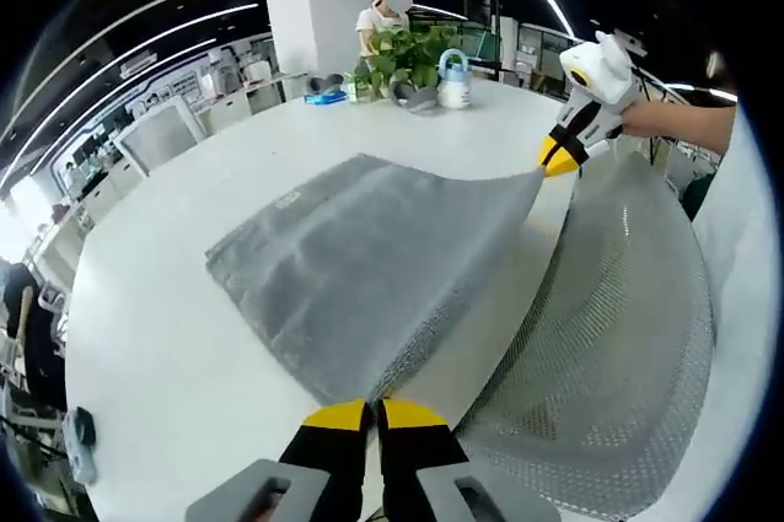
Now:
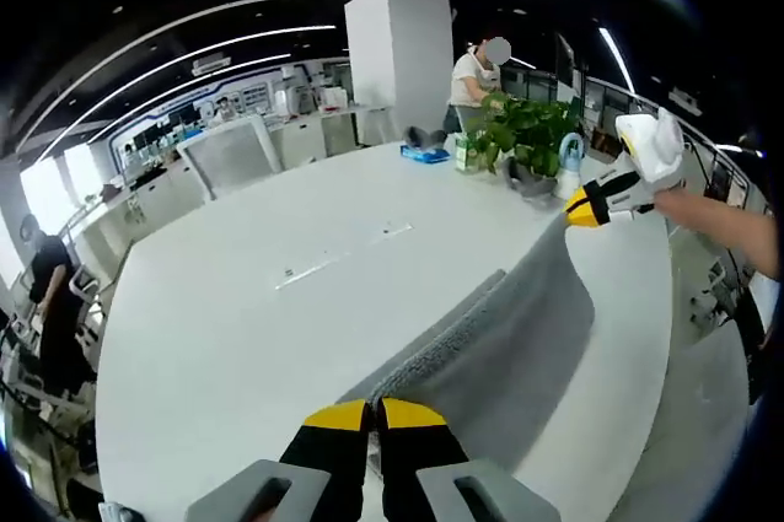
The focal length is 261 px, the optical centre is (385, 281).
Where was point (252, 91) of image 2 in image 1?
[182, 82]
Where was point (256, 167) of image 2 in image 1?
[184, 143]
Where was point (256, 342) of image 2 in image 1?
[174, 243]
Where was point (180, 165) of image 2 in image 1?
[120, 165]
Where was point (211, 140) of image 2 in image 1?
[143, 131]
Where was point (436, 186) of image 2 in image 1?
[328, 116]
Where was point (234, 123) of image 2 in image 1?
[158, 109]
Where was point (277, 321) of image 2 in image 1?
[189, 226]
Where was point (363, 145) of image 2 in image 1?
hidden
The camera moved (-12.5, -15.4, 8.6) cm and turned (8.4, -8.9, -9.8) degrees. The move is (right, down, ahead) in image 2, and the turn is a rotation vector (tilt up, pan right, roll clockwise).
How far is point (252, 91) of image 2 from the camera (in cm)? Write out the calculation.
Same point in image 1: (182, 82)
Lens distortion: too large to triangulate
Estimated depth: about 469.1 cm
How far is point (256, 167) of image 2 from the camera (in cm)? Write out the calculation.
Same point in image 1: (184, 143)
Lens distortion: too large to triangulate
Estimated depth: about 94.8 cm
